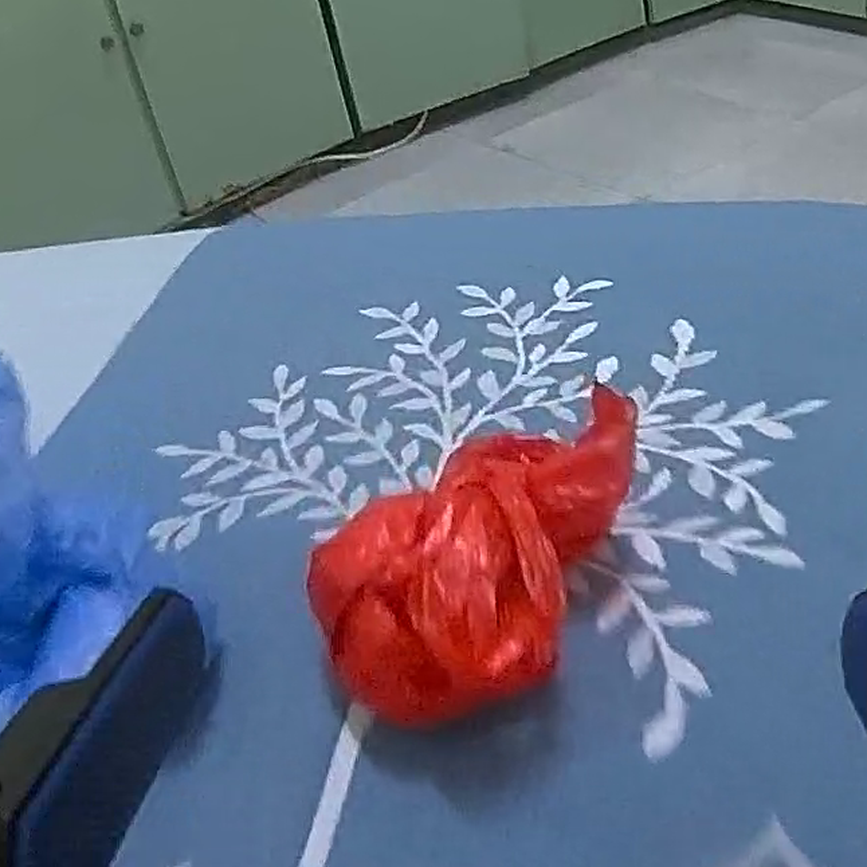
the knotted red plastic bag at 436,596 real width: 68 millimeters.
lens-to-knotted red plastic bag at 436,596 distance: 154 millimeters.
